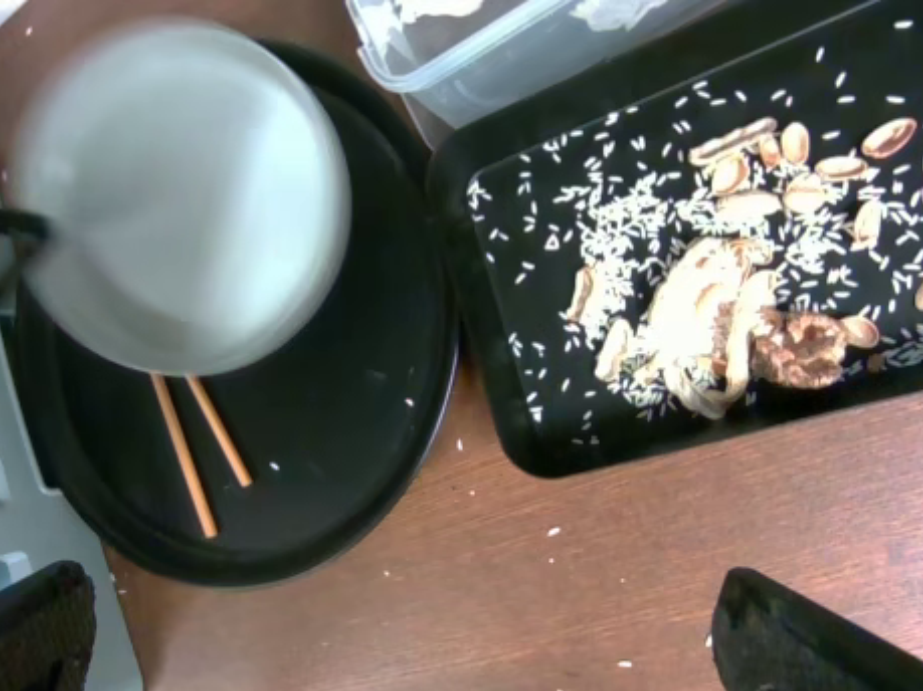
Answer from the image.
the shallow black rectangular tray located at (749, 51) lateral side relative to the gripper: right
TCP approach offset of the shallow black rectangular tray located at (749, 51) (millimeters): 285
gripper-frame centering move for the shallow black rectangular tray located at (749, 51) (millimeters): 171 right, then 78 up
